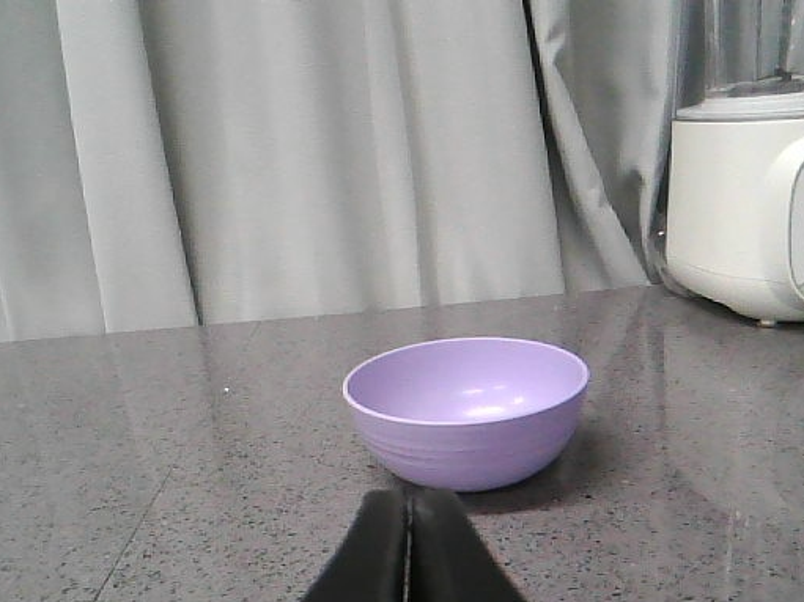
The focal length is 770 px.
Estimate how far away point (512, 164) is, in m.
0.764
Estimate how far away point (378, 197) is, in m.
0.780
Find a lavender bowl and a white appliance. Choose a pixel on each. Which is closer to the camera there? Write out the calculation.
Lavender bowl: pixel (438, 439), depth ≈ 37.0 cm
White appliance: pixel (792, 192), depth ≈ 56.7 cm
Comparison: 37.0 < 56.7
Closer to the camera: lavender bowl
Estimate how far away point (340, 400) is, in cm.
56.2
